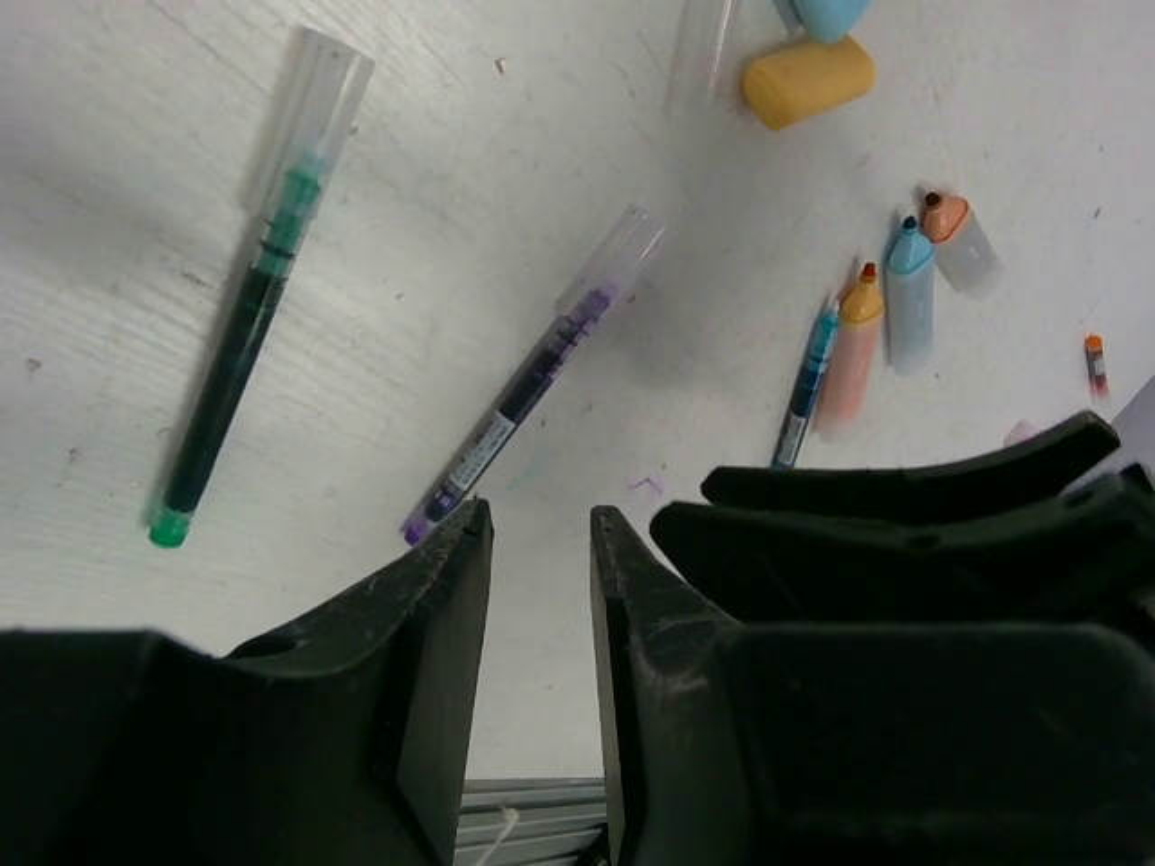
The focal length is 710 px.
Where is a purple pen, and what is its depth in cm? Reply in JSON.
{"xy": [616, 266], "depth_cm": 24.3}
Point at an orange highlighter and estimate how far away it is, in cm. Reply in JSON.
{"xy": [859, 320], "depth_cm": 32.4}
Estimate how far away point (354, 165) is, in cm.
17.9
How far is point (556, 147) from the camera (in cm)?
20.7
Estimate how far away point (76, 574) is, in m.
0.196
